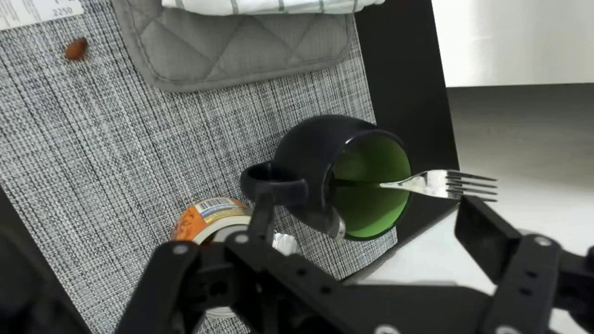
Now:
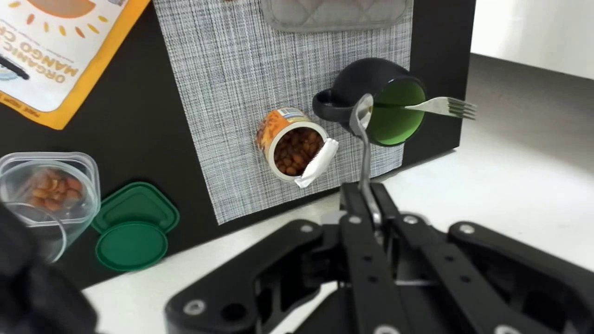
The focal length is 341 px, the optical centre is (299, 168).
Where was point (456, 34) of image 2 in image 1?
[421, 63]
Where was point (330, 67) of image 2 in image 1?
[264, 130]
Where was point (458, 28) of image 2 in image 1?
[421, 56]
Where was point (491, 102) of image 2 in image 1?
[479, 140]
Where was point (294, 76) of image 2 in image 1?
[211, 152]
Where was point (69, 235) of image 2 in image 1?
out of view
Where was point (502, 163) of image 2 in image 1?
[526, 212]
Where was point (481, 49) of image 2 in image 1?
[453, 81]
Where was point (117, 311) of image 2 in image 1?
out of view
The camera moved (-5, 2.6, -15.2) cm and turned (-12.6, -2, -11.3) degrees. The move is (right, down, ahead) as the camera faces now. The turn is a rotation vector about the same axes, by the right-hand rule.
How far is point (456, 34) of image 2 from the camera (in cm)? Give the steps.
Same point in image 1: (421, 63)
Lens distortion: small
With the camera's turn undone = (421, 63) rotated by (12.6, 2, 11.3) degrees = (475, 3)
Disparity in y = 3 - 34 = -31 px
Pixels from centre = 3 - 168 = -165 px
Depth = (focal length · move down - pixels from centre · move ahead) / disparity = (341 · 2.6 - (-165) · (-15.2)) / (-31) = (886.6 - 2508) / (-31) = -1621.4 / (-31) = 52.3 cm
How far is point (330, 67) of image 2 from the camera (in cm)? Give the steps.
Same point in image 1: (264, 130)
Lens distortion: small
With the camera's turn undone = (264, 130) rotated by (12.6, 2, 11.3) degrees = (291, 46)
Disparity in x = 291 - 330 = -39 px
Pixels from centre = 291 - 299 = -8 px
Depth = (focal length · move right - pixels from centre · move ahead) / disparity = (341 · (-5) - (-8) · (-15.2)) / (-39) = (-1705 - 121.6) / (-39) = -1826.6 / (-39) = 46.8 cm
